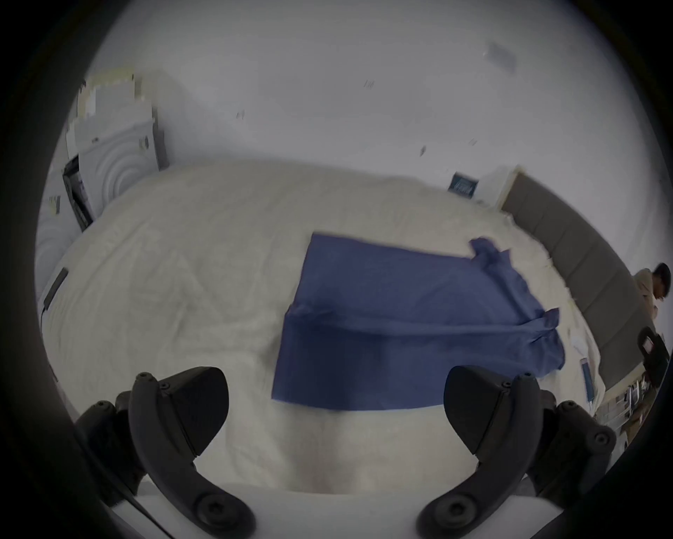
the surface at [406, 390] distance from viewpoint: 0.229 m
the surface at [211, 257] or the surface at [405, 333] farther away: the surface at [211, 257]
the surface at [269, 165] depth value: 0.788 m
the surface at [285, 400]-the surface at [470, 243] closer to camera: the surface at [285, 400]
